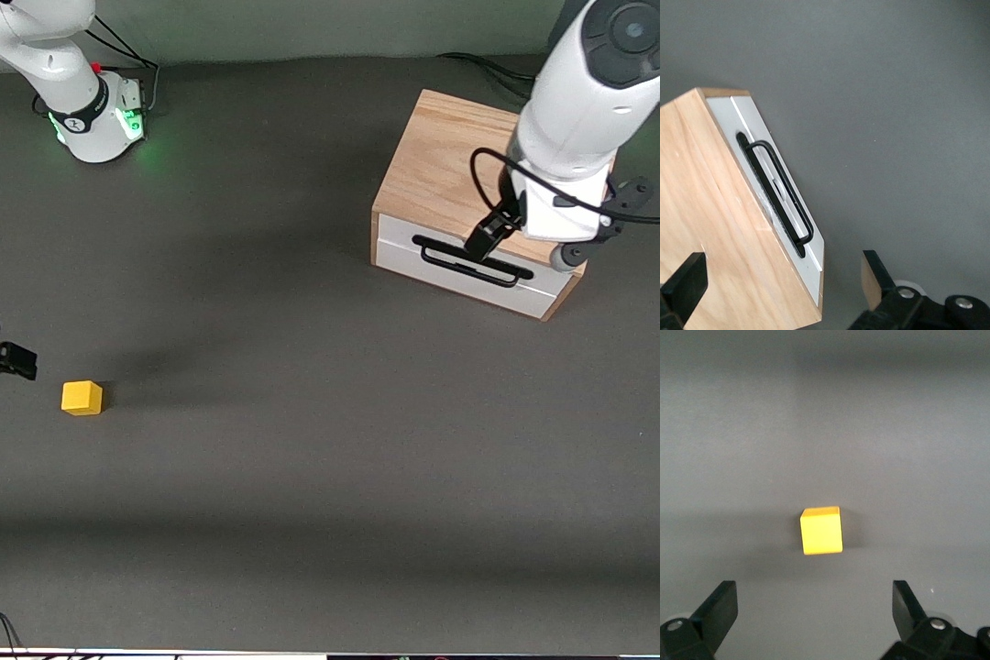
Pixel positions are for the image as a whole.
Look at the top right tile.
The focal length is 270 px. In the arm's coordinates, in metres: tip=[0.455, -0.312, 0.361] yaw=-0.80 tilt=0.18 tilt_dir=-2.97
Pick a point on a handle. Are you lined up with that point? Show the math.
Handle: pixel (780, 199)
Going straight down, the gripper lands at: (814, 155)
Offset right in the image ~ -0.047 m
Offset up in the image ~ -0.042 m
Image right, in the arm's axes = (cos(yaw), sin(yaw)) = (cos(-0.80), sin(-0.80)) = (0.697, -0.717)
Image up, in the arm's axes = (-sin(yaw), cos(yaw)) = (0.717, 0.697)
Move = offset right * image right + offset up * image up = -0.047 * (0.697, -0.717) + (-0.042) * (0.717, 0.697) = (-0.063, 0.004) m
Target = tip + move = (0.455, -0.312) + (-0.063, 0.004) = (0.392, -0.308) m
Distance to move = sqrt((-0.063)**2 + 0.004**2) = 0.063 m
Lined up (within 0.02 m)? 0.063 >= 0.02, so no
